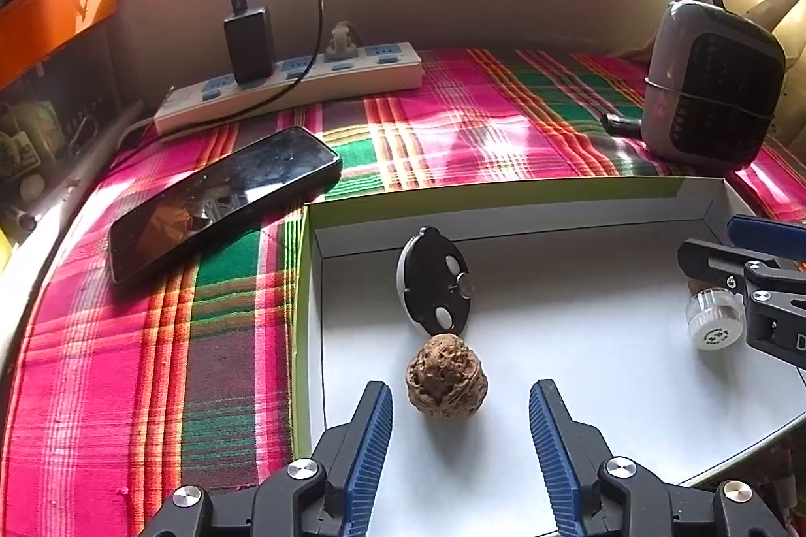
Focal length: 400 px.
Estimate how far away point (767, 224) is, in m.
0.162
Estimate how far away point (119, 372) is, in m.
0.144
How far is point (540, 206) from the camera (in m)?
0.197
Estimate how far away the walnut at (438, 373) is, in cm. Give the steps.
Physical size: about 2.7 cm
Edges: (418, 353), (475, 410)
Apparent size = sqrt((475 - 418)^2 + (410 - 353)^2) = 81 px
Distance = focal length * physical size / apparent size = 400 * 2.7 / 81 = 13.3 cm
